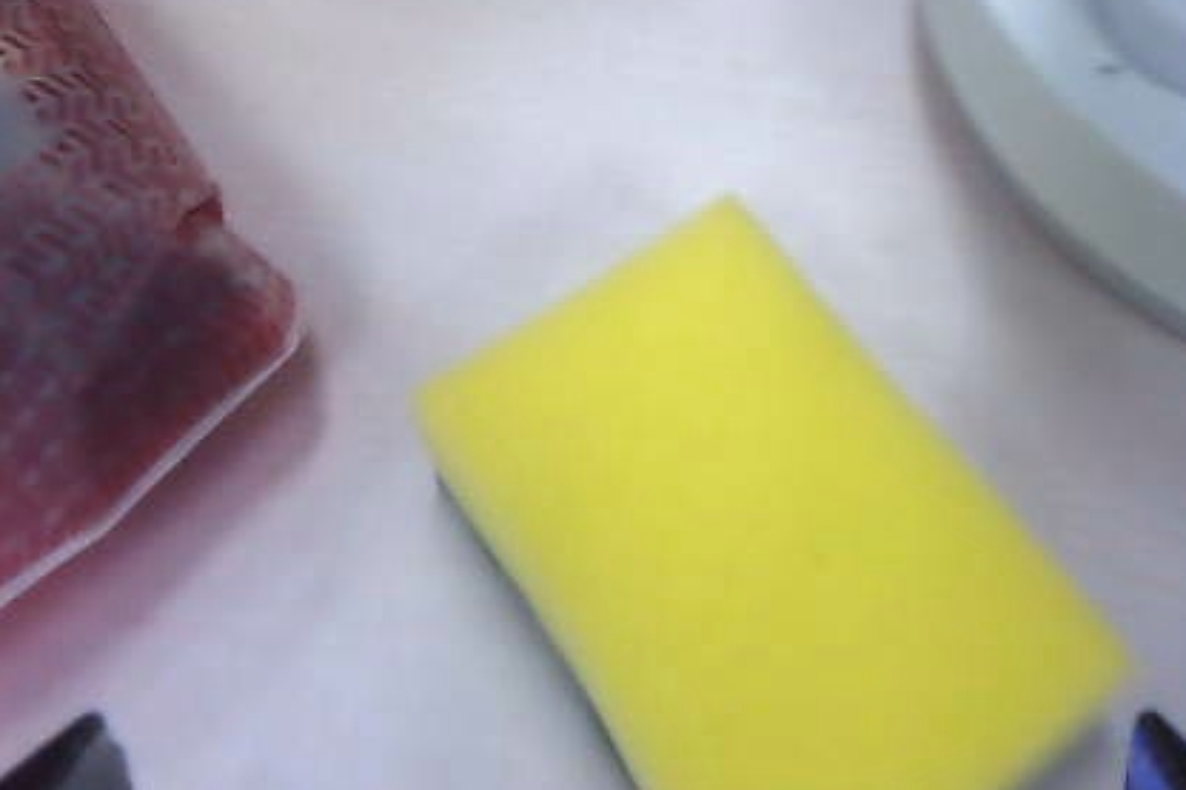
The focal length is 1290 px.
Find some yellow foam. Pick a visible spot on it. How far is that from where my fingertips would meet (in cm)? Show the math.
Where the fingertips would meet: at (619, 712), depth ≈ 9.6 cm
Yellow foam: at (816, 631), depth ≈ 19.3 cm
Forward = object depth − fingertip depth = 19.3 − 9.6 = 9.7 cm
Right of the fingertips ≈ 2.0 cm
Down from the fingertips ≈ 2.6 cm
Distance = √(forward² + right² + down²) = √(9.7² + 2.0² + 2.6²) = 10.2 cm
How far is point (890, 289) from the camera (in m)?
0.258
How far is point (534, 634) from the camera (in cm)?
22.4
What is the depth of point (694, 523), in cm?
20.2
